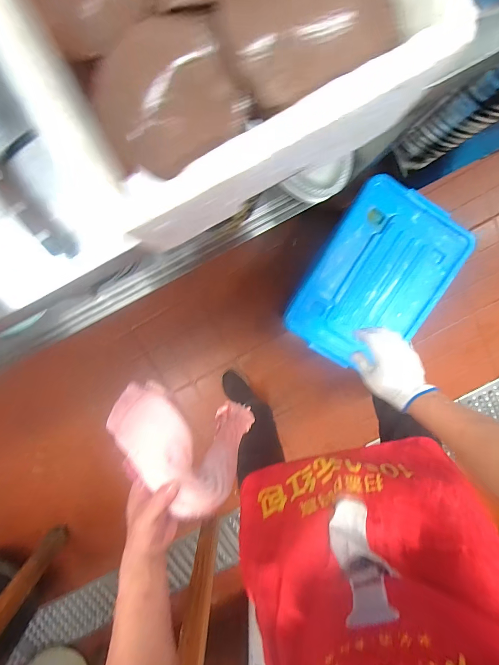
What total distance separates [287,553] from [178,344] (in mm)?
851

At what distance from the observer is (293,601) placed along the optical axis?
449 millimetres

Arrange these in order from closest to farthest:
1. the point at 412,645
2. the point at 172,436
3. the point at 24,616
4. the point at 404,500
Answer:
1. the point at 412,645
2. the point at 172,436
3. the point at 404,500
4. the point at 24,616

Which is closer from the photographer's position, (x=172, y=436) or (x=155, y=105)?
(x=155, y=105)

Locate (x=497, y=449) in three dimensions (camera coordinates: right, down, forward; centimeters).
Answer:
(29.7, 14.0, 35.9)

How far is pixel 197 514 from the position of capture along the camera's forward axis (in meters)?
0.42

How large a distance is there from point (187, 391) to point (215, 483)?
0.75 meters

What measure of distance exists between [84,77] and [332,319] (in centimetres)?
73.0

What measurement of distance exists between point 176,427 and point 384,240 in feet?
2.40

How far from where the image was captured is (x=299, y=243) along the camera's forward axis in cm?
109.1

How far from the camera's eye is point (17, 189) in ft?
1.19

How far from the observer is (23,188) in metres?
0.36

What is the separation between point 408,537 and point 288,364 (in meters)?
0.74

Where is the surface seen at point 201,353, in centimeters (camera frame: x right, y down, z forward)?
(-19.6, 8.6, 122.6)

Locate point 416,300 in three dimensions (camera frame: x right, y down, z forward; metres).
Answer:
(0.474, -0.092, 0.852)

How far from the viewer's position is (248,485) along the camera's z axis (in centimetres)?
68.3

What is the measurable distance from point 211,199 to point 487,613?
0.60 meters

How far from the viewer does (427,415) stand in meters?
0.44

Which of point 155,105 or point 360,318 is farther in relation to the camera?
point 360,318

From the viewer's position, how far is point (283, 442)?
1253mm

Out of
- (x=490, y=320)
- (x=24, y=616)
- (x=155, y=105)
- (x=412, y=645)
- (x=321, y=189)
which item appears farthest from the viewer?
(x=24, y=616)

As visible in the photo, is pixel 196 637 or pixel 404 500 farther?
pixel 196 637

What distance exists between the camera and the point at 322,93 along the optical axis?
0.681 feet
